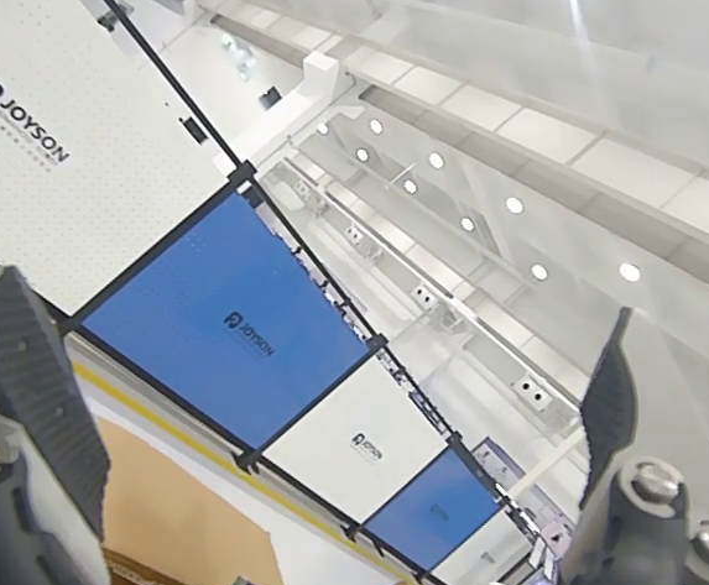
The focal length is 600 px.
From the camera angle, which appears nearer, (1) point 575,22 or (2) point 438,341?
(1) point 575,22

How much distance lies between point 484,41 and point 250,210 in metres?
4.394

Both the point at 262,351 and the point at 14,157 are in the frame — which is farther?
the point at 262,351

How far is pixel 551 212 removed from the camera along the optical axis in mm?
6284

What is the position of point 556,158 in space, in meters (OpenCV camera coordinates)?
(1.931, -1.282, 5.735)

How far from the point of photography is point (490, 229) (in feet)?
23.278

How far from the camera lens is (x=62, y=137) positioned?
2.159 m

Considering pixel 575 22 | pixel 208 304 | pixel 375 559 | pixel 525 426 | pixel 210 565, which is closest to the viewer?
pixel 210 565

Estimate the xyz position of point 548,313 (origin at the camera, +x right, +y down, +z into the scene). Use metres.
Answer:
(2.251, 0.243, 6.973)

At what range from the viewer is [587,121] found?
5.866 meters

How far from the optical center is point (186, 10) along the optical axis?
732.2 cm

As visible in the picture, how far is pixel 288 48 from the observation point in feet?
23.824

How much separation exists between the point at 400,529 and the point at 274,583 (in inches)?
167.95

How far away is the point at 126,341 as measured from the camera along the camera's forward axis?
107.45 inches

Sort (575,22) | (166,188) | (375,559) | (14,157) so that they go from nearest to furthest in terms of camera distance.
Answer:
(14,157), (166,188), (375,559), (575,22)

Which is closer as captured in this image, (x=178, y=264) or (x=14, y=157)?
(x=14, y=157)

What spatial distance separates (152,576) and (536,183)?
6252mm

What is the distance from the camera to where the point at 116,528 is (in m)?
0.428

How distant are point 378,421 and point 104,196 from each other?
2.303 m

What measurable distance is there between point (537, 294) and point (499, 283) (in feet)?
1.498

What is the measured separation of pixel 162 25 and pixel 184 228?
5.796 meters

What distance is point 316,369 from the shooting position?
3426 millimetres

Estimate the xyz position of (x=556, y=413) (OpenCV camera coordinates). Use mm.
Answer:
(2160, 1300, 6444)
